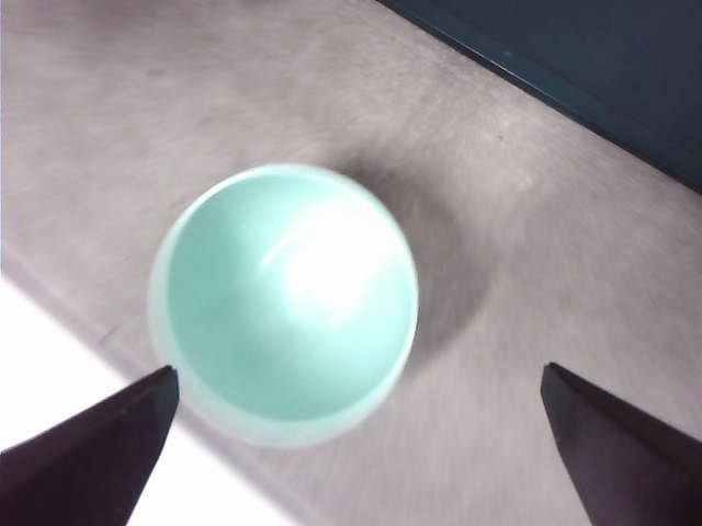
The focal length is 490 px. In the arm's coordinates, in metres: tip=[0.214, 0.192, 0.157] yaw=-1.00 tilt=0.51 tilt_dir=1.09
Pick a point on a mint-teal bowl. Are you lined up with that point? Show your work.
Mint-teal bowl: at (283, 296)
Where the gripper would land: (411, 350)
Offset right in the image ≈ -0.077 m
Offset up in the image ≈ 0.020 m
Image right, in the arm's axes = (cos(yaw), sin(yaw)) = (cos(-1.00), sin(-1.00)) = (0.540, -0.841)
Image up, in the arm's axes = (-sin(yaw), cos(yaw)) = (0.841, 0.540)
Move = offset right × image right + offset up × image up = -0.077 × (0.540, -0.841) + 0.020 × (0.841, 0.540) = (-0.025, 0.076) m
Goal = tip + move = (0.214, 0.192) + (-0.025, 0.076) = (0.189, 0.268) m
Length of the move = √((-0.025)² + 0.076²) = 0.080 m
Lined up (within 0.02 m)? 0.080 ≥ 0.02, so no
